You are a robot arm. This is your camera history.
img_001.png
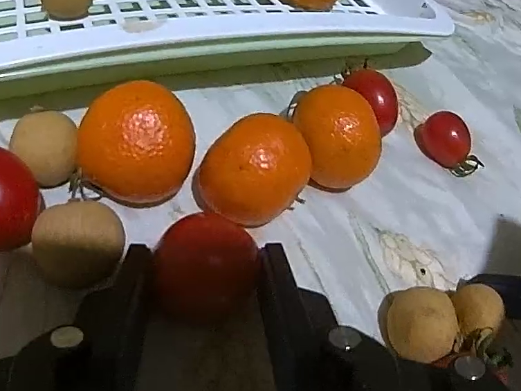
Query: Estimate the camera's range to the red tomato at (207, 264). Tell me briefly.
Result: It's roughly 0.105 metres from the lens.
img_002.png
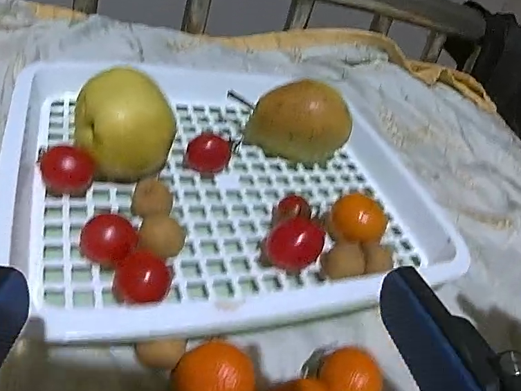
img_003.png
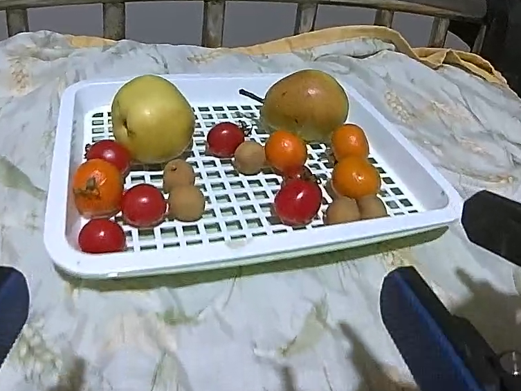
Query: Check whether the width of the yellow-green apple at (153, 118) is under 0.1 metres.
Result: yep
